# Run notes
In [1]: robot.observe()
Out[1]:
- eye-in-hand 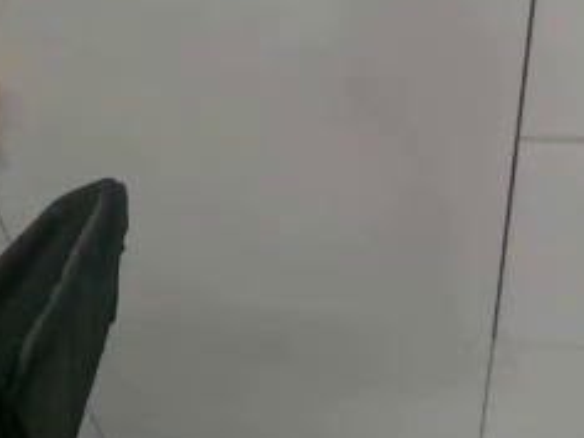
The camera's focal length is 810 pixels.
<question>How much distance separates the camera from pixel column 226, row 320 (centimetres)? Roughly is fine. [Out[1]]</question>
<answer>66 cm.</answer>
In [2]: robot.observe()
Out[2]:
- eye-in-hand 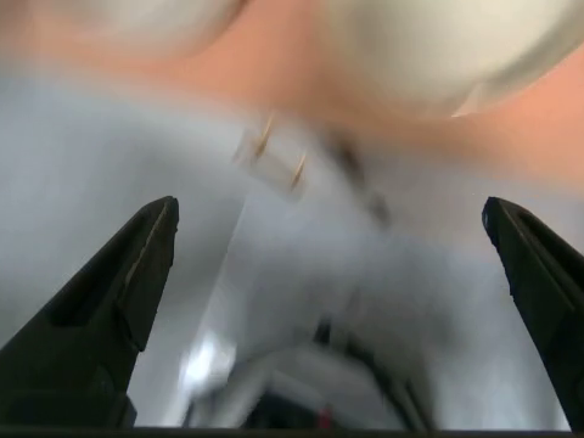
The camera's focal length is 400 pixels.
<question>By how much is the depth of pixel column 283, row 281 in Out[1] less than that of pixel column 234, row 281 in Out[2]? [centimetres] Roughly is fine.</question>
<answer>43 cm.</answer>
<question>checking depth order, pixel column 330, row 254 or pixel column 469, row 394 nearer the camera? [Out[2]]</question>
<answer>Pixel column 469, row 394.</answer>
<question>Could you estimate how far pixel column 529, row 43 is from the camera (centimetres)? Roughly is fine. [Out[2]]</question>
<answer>21 cm.</answer>
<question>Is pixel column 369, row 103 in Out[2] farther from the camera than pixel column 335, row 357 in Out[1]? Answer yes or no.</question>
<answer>No.</answer>
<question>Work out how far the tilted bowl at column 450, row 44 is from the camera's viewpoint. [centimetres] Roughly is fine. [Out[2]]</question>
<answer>23 cm.</answer>
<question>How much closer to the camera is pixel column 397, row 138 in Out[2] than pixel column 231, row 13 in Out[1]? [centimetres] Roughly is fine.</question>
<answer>24 cm.</answer>
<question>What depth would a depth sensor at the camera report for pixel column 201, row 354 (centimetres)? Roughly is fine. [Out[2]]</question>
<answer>107 cm.</answer>
